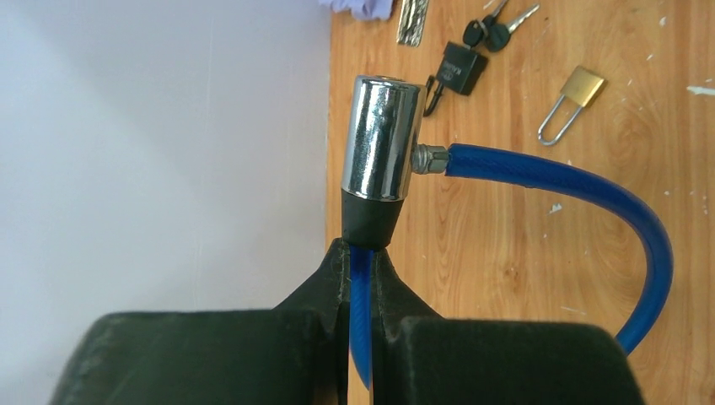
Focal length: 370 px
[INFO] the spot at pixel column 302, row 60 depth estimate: 73 cm
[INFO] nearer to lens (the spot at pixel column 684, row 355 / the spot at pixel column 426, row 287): the spot at pixel column 684, row 355
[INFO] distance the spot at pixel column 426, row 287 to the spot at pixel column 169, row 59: 55 cm
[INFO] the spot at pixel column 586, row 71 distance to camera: 31 cm
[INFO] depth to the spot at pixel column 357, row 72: 67 cm
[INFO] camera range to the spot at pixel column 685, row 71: 27 cm
